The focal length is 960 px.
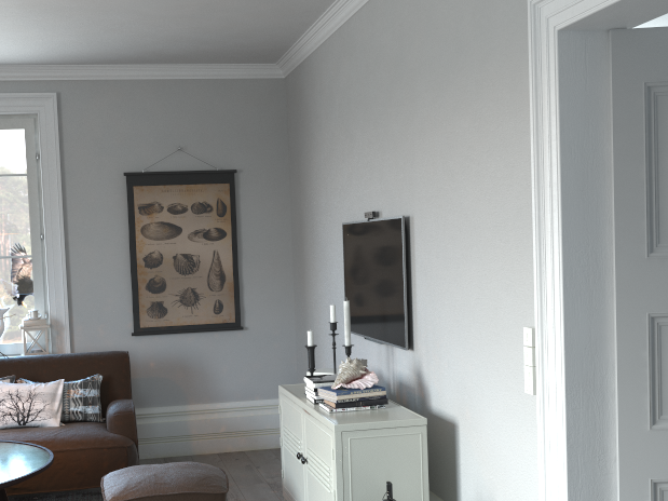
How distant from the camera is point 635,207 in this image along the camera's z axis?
9.71 ft

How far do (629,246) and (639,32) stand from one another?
636 mm

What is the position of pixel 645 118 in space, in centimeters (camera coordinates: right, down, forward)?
(93, -39, 296)

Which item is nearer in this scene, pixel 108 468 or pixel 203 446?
pixel 108 468

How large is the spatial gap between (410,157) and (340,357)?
5.70ft

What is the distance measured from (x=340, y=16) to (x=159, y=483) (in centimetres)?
267

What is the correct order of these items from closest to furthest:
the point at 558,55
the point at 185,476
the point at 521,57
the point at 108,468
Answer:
the point at 558,55 → the point at 521,57 → the point at 185,476 → the point at 108,468

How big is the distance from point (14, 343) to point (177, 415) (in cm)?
123

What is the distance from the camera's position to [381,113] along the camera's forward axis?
4711 mm

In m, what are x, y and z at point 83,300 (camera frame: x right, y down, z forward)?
(-1.74, 0.35, 6.55)

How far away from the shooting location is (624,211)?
2960 millimetres

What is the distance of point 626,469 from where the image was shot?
2967 mm

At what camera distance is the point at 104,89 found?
21.6 ft

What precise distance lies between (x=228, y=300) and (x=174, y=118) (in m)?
1.33

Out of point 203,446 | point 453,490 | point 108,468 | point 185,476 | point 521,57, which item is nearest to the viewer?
point 521,57

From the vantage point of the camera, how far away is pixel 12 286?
6475mm

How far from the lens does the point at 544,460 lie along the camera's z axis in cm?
304

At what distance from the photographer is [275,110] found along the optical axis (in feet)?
22.6

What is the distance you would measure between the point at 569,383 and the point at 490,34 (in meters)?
1.27

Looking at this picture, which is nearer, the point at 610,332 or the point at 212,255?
the point at 610,332

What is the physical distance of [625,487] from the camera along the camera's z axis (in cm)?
297

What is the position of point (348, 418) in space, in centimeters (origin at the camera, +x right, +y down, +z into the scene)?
(6, 68, 384)

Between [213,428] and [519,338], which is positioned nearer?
[519,338]
